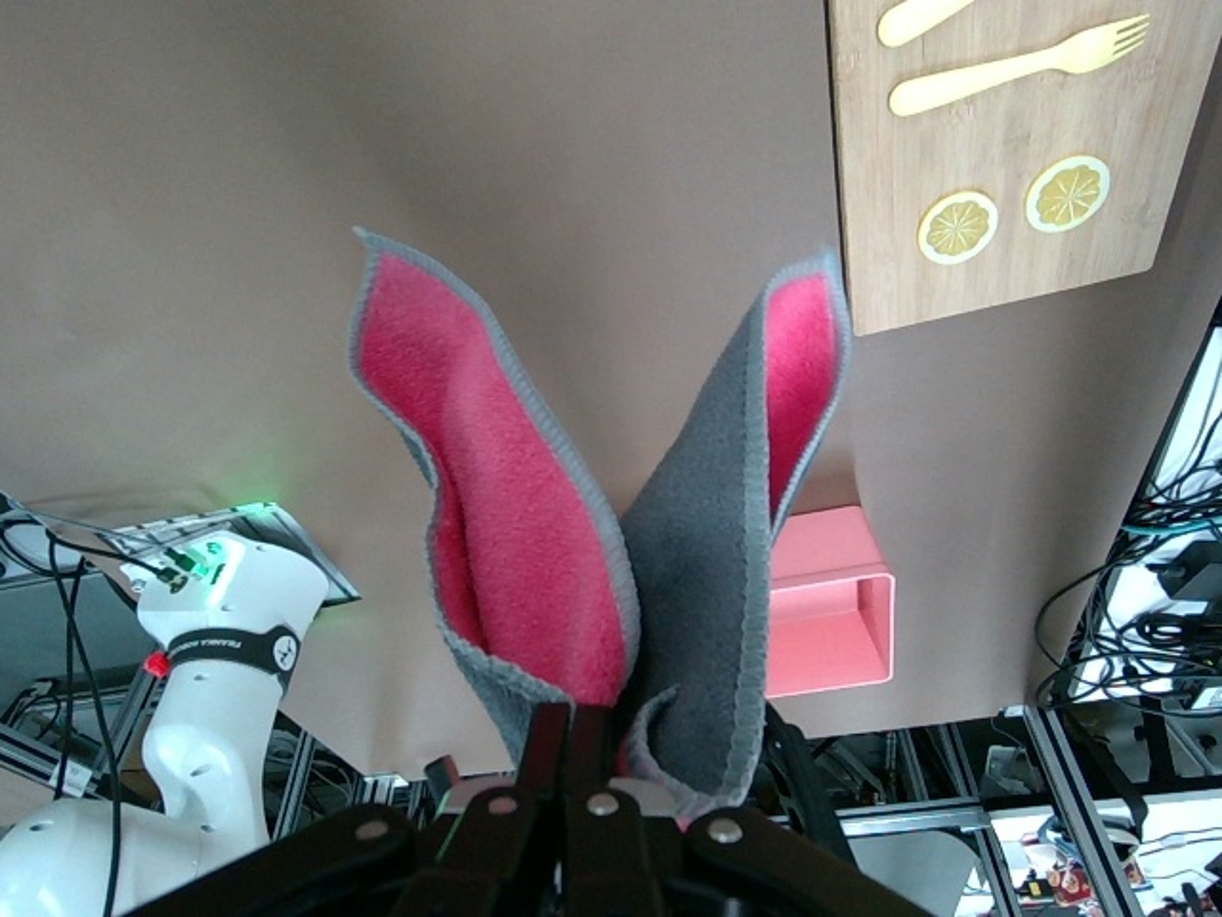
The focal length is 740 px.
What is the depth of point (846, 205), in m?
0.554
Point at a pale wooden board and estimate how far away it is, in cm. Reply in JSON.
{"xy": [1127, 113], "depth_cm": 50.9}
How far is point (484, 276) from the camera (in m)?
0.599
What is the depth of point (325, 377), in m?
0.672
